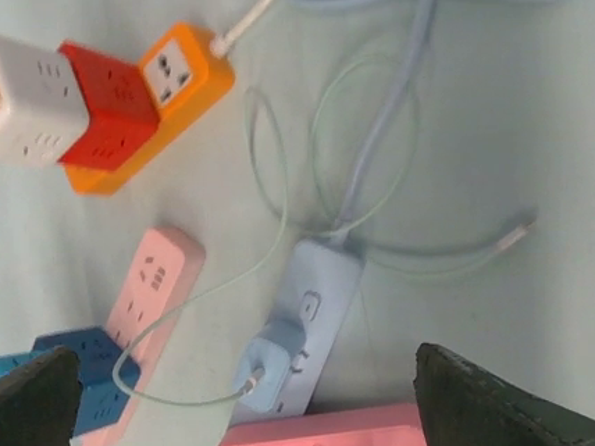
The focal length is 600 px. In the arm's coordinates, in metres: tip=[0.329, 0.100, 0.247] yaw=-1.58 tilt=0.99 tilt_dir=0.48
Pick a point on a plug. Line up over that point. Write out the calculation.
Plug: pixel (274, 348)
Going straight down, the gripper lands at: (487, 301)
Error right in the image: about -0.096 m
Error up in the image: about -0.026 m
Image right, in the arm's axes = (cos(yaw), sin(yaw)) = (cos(-1.58), sin(-1.58)) = (-0.009, -1.000)
Image up, in the arm's axes = (-sin(yaw), cos(yaw)) = (1.000, -0.009)
Move = error right * image right + error up * image up = -0.096 * (-0.009, -1.000) + (-0.026) * (1.000, -0.009) = (-0.025, 0.096) m
New position = tip + move = (0.329, 0.100) + (-0.025, 0.096) = (0.304, 0.196) m
Length of the move = sqrt((-0.025)^2 + 0.096^2) = 0.099 m
Lined up already (within 0.02 m)? 0.099 >= 0.02, so no
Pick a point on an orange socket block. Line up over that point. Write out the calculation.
Orange socket block: pixel (123, 125)
Going straight down, the gripper lands at: (487, 301)
Error right in the image: about -0.214 m
Error up in the image: about 0.113 m
Image right, in the arm's axes = (cos(yaw), sin(yaw)) = (cos(-1.58), sin(-1.58)) = (-0.009, -1.000)
Image up, in the arm's axes = (-sin(yaw), cos(yaw)) = (1.000, -0.009)
Move = error right * image right + error up * image up = -0.214 * (-0.009, -1.000) + 0.113 * (1.000, -0.009) = (0.115, 0.213) m
New position = tip + move = (0.329, 0.100) + (0.115, 0.213) = (0.444, 0.313) m
Length of the move = sqrt(0.115^2 + 0.213^2) = 0.242 m
Lined up already (within 0.02 m)? 0.242 >= 0.02, so no
